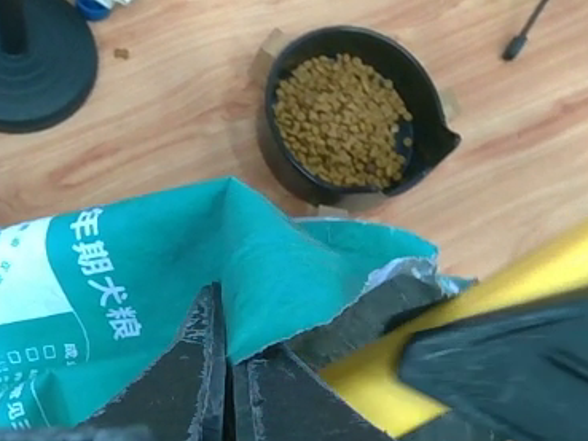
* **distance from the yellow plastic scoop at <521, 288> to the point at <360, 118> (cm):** 31
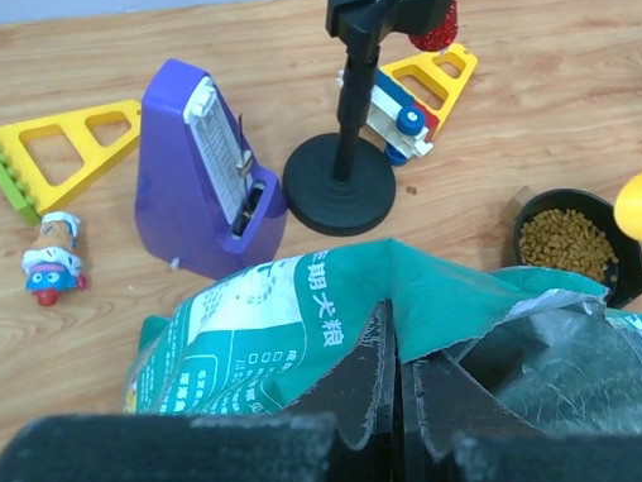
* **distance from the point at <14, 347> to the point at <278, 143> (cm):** 28
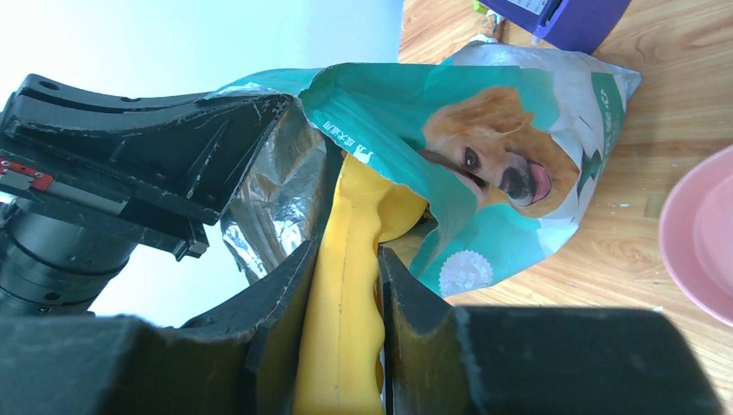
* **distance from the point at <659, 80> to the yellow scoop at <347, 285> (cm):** 39
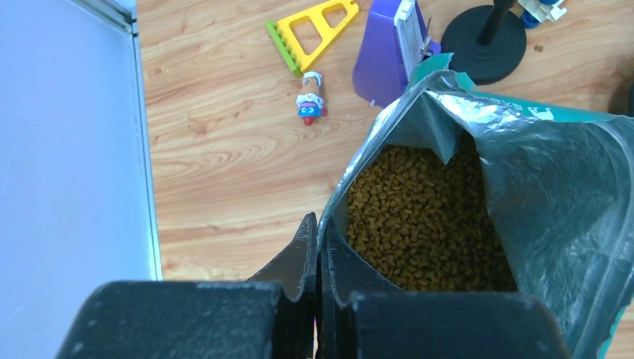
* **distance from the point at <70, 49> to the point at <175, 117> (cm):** 19
